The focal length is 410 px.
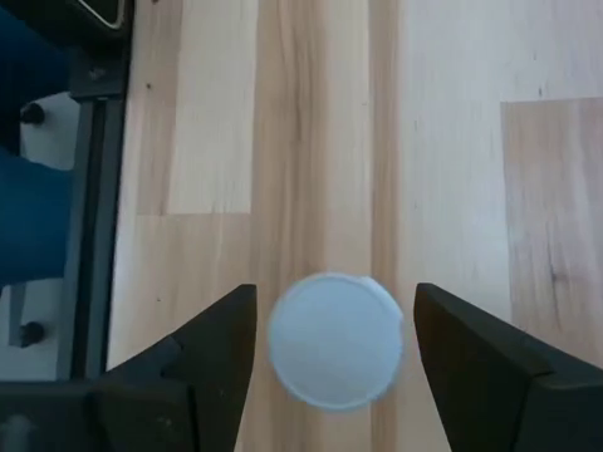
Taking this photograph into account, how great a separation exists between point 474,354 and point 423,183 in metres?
0.078

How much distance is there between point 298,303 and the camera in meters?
0.087

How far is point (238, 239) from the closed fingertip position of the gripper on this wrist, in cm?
5.3

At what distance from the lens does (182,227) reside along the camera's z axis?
6.07 inches

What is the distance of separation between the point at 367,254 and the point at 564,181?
68mm

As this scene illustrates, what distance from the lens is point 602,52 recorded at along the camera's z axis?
13.7cm

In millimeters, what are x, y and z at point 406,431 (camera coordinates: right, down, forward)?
(34, 67, 133)

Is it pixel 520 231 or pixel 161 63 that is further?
pixel 161 63

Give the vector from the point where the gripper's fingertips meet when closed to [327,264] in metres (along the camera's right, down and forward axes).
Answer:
(0.002, -0.006, 0.034)

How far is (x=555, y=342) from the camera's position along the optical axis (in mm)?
129

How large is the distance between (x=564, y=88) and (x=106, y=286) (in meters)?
0.179

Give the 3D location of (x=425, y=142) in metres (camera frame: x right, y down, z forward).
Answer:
(0.043, -0.029, 0.143)

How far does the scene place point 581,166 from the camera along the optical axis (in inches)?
5.28

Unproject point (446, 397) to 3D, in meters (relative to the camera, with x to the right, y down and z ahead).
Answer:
(0.030, 0.036, 0.086)

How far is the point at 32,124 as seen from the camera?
1.147 meters

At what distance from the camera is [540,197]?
135mm

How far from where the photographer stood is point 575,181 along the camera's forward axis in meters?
0.134

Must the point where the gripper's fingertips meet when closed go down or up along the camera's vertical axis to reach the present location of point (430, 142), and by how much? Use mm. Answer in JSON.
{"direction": "up", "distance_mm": 48}

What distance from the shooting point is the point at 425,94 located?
5.72 inches

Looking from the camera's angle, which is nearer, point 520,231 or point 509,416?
point 509,416

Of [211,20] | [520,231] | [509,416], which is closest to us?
[509,416]

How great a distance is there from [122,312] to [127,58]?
10.4cm

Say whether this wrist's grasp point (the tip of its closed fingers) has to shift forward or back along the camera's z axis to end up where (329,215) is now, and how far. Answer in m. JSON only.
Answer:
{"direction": "forward", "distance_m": 0.036}

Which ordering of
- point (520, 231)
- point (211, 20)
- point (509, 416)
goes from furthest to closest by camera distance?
point (211, 20)
point (520, 231)
point (509, 416)

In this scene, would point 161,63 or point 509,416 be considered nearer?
point 509,416

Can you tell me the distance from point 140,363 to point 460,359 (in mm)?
59

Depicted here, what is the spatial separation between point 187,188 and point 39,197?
0.448 m
